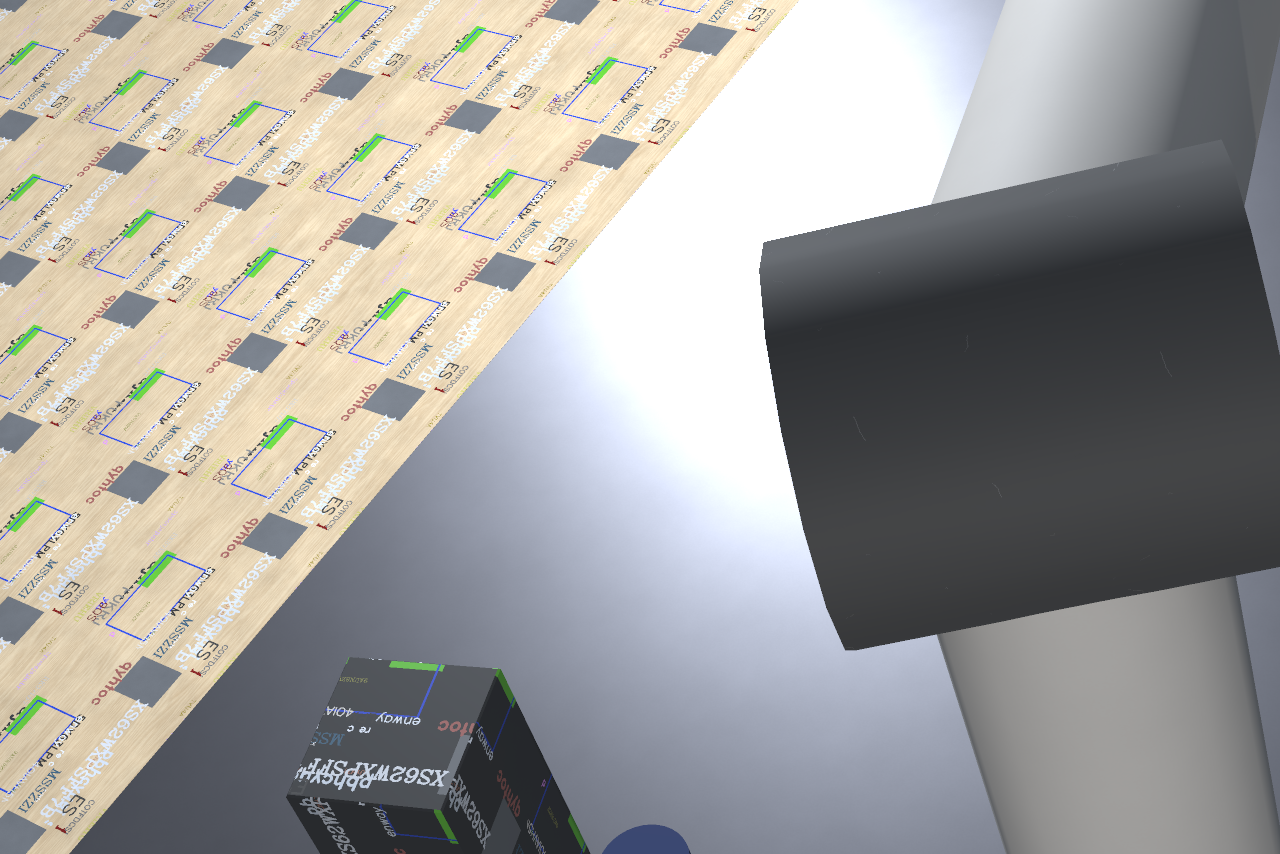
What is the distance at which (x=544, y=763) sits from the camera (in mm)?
1103

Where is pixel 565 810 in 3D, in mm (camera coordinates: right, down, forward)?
(-31, 158, 1124)

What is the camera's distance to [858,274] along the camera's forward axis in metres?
0.635

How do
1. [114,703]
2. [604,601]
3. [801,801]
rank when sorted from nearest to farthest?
1. [801,801]
2. [604,601]
3. [114,703]

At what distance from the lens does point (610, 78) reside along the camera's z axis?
300.8 cm

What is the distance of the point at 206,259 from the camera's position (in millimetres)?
2980

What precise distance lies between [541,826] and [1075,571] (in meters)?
0.508

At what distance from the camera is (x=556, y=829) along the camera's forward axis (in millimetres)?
1116

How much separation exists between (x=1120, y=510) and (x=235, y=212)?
8.142 feet

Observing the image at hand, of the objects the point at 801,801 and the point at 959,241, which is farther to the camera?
the point at 801,801

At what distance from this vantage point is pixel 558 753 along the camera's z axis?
4.271 ft

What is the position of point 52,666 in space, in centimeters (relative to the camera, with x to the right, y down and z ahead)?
(-56.0, 22.8, 260.9)

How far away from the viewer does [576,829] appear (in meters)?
1.135

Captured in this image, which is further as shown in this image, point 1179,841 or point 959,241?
point 1179,841

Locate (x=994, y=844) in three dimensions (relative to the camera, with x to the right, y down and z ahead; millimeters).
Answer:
(155, 183, 1200)

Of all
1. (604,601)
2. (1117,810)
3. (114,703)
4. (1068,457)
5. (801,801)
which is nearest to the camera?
(1068,457)

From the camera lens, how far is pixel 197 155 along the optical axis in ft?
10.227

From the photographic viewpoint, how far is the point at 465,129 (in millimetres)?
3015

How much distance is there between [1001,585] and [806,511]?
1.98 inches

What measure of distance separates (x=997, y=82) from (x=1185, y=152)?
9.2 cm

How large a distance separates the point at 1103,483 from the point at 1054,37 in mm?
161

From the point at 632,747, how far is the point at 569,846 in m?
0.167

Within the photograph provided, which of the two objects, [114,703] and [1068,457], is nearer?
[1068,457]
